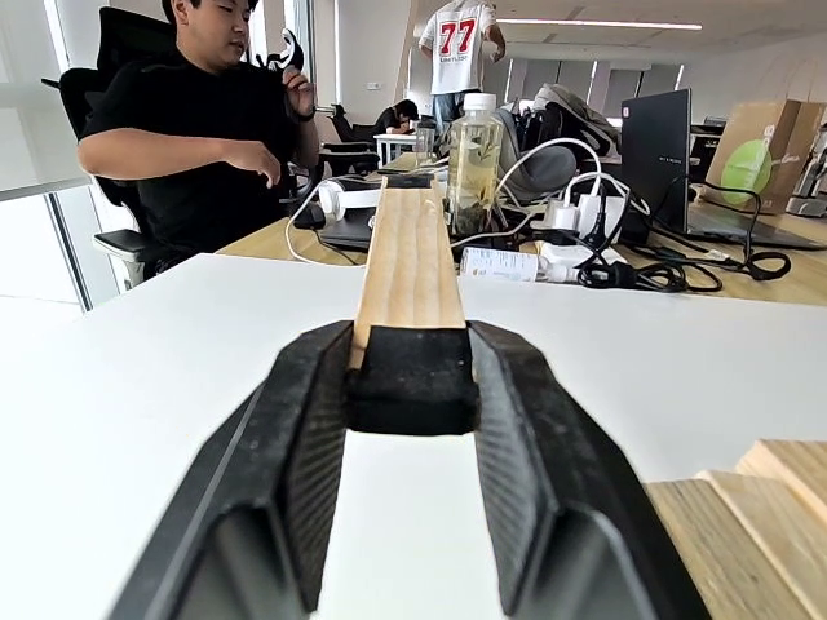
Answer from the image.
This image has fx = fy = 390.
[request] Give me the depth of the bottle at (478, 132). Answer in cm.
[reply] The bottle at (478, 132) sits about 50.3 cm away.
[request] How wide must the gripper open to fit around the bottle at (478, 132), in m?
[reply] roughly 0.064 m
